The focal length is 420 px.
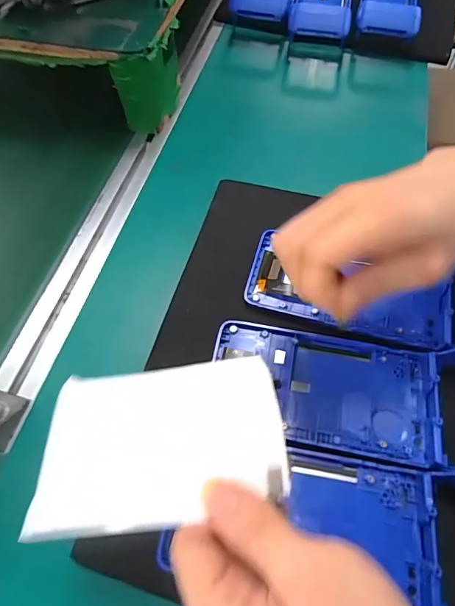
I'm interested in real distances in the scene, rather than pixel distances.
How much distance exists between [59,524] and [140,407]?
6.6 centimetres

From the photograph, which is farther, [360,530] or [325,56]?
[325,56]

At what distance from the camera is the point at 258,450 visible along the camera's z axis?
235 mm

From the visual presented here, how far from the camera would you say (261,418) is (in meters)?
0.245

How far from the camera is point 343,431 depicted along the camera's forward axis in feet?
1.024

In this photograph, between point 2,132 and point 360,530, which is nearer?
point 360,530

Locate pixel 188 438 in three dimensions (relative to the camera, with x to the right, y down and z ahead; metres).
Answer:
(-0.021, 0.072, 0.241)

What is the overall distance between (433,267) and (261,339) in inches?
6.16

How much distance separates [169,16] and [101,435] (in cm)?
43.0

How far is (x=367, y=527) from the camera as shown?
0.948 feet

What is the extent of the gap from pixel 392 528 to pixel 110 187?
0.391m

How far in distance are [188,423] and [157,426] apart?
0.017m

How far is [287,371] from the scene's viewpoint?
33.4 cm

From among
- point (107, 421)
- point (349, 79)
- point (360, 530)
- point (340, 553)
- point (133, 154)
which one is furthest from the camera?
point (349, 79)

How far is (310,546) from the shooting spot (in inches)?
7.47

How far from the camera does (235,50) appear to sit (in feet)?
1.841

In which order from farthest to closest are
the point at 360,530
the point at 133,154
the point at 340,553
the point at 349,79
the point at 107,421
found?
the point at 349,79
the point at 133,154
the point at 360,530
the point at 107,421
the point at 340,553

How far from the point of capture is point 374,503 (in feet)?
0.961

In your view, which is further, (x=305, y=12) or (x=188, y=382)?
(x=305, y=12)

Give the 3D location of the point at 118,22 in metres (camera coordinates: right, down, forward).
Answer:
(-0.116, -0.301, 0.409)

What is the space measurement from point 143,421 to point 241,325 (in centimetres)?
12.8

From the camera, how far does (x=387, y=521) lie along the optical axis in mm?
288

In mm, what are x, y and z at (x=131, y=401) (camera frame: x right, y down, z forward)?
(-55, 54, 251)
